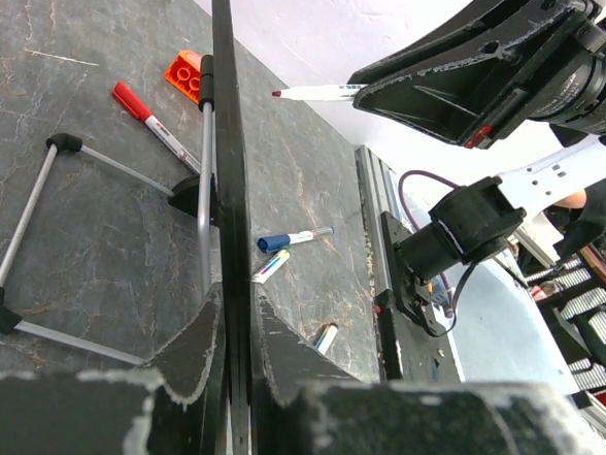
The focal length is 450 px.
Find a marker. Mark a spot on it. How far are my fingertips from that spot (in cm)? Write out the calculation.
Where the fingertips would meet: pixel (240, 290), depth ≈ 14.9 cm
Marker: pixel (310, 93), depth ≈ 27.9 cm
Forward = object depth - fingertip depth = 27.9 - 14.9 = 13.0 cm
Right of the fingertips ≈ 4.2 cm
Down from the fingertips ≈ -10.7 cm
Total distance = sqrt(forward^2 + right^2 + down^2) = sqrt(13.0^2 + 4.2^2 + (-10.7)^2) = 17.4 cm
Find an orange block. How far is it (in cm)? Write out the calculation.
Position in the image: (182, 72)
Edge pixels: (181, 92), (184, 51)
Size in the image = sqrt((184 - 181)^2 + (92 - 51)^2) = 41 px
True size ≈ 4.2 cm
Distance from the camera = focal length * true size / size in the image = 450 * 4.2 / 41 = 46.1 cm
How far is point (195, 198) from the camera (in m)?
0.368
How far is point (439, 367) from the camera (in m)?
0.505
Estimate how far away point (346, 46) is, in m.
0.722
